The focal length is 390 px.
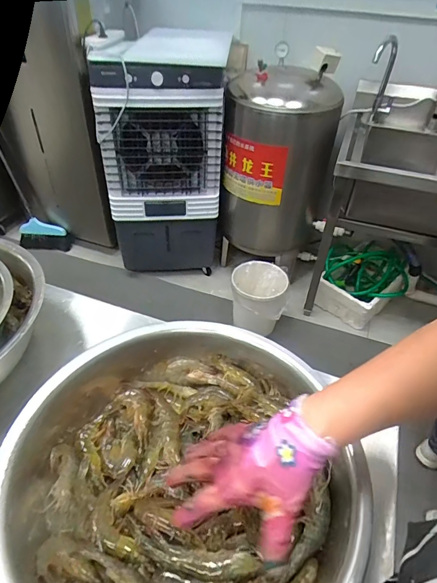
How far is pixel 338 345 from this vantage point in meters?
1.677

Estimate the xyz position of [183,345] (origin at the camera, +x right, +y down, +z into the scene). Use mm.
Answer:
(-50, 77, 554)

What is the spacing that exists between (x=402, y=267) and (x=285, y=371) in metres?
1.446

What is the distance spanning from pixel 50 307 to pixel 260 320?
1039 mm

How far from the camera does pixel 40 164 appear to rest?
1809 millimetres

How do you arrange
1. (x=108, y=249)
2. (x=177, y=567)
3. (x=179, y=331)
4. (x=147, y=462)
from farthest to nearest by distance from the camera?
(x=108, y=249)
(x=179, y=331)
(x=147, y=462)
(x=177, y=567)

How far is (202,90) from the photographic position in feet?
4.435

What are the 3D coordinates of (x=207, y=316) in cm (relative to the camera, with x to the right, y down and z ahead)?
(-5.7, 12.6, 193.8)

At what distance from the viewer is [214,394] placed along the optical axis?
53.8 centimetres

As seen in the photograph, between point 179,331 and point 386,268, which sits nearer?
point 179,331

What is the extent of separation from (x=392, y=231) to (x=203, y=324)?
3.586 feet

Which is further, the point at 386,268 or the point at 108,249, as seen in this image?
the point at 108,249

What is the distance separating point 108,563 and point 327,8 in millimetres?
1367

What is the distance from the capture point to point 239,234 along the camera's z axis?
1739mm

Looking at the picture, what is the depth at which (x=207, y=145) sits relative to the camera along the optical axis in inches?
59.34

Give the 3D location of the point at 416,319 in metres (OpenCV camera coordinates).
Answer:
(0.928, 0.132, 1.811)

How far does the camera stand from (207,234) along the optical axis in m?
1.789

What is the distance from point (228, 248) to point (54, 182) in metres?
0.892

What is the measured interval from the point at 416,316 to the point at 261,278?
78.6cm

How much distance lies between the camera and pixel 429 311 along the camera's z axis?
1.822 metres

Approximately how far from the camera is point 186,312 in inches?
77.72

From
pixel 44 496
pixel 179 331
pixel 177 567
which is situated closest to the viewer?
pixel 177 567
